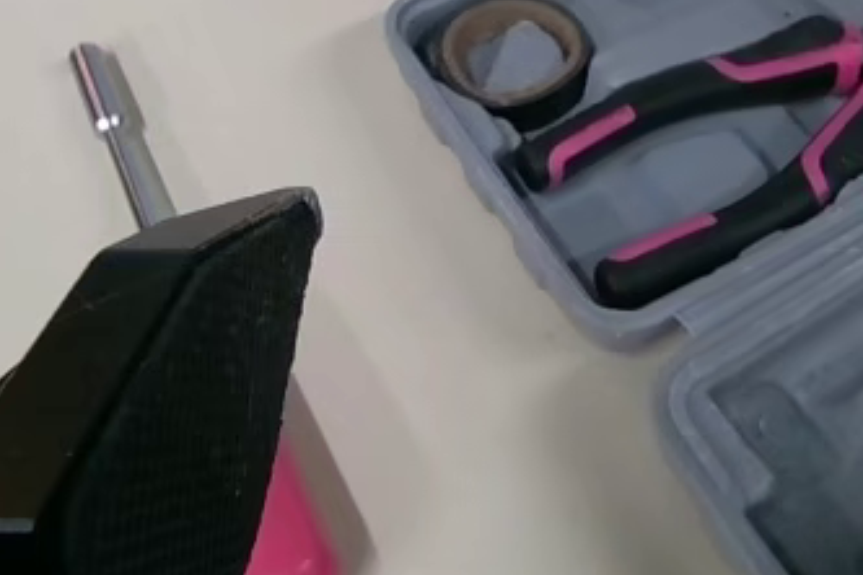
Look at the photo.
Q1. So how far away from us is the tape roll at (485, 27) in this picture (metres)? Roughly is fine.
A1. 0.29 m

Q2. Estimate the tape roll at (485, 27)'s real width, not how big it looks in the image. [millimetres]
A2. 44 mm

